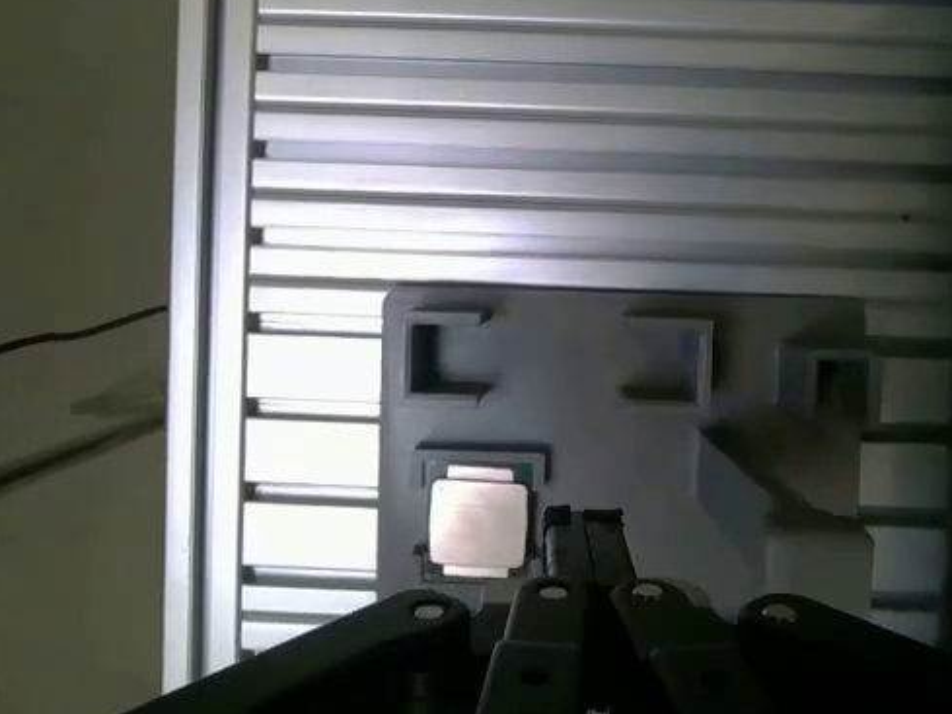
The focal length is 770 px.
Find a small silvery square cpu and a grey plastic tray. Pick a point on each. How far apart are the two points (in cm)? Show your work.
Small silvery square cpu: at (479, 524), depth ≈ 33.4 cm
Grey plastic tray: at (551, 353), depth ≈ 34.7 cm
Gap across the image ≈ 8.0 cm
Depth gap = 34.7 - 33.4 = 1.3 cm
Distance = √(gap across the image² + depth gap²) = √(8.0² + 1.3²) = 8.1 cm
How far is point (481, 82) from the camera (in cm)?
34.9
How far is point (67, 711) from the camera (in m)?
1.22
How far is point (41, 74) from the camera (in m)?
1.18
